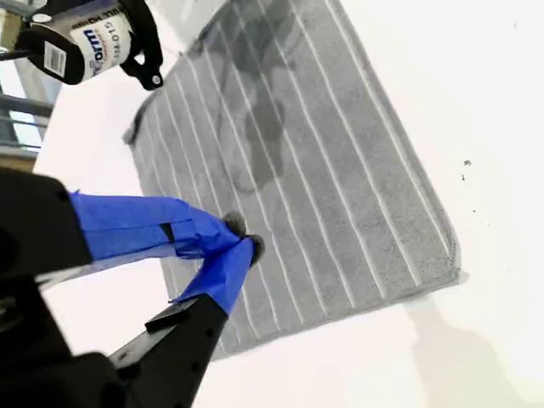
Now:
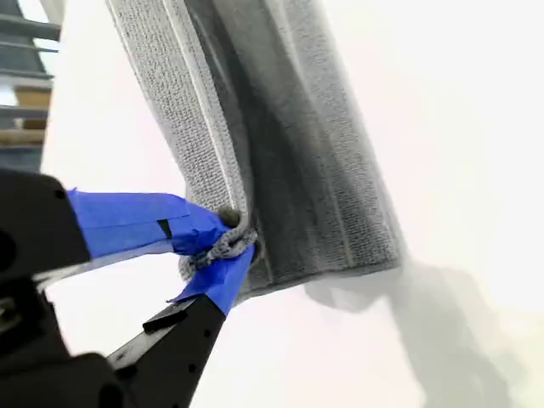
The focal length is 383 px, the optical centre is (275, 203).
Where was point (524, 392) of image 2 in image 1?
out of view
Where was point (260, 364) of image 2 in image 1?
out of view
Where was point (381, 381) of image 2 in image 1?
out of view
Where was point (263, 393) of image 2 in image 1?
out of view
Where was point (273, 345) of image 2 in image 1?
out of view
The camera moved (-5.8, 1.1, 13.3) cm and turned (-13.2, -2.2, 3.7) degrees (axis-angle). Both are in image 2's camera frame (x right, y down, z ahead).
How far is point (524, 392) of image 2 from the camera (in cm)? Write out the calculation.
Same point in image 1: out of view, so can't triangulate
Estimated depth ~ 16.4 cm
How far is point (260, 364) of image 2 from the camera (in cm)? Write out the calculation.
Same point in image 1: out of view, so can't triangulate
Estimated depth ~ 26.5 cm
